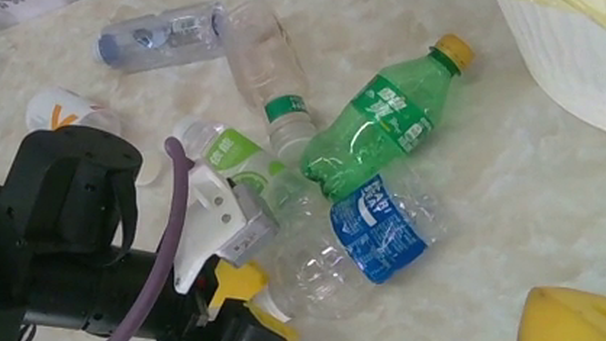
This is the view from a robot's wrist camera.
Working up from the photo's lower edge, would the tan cap at (448, 44) be met sooner than the green bottle at (397, 109)? -> no
Of the gripper's right or left sides in the wrist camera view, which one lacks the green bottle at (397, 109)? -> left
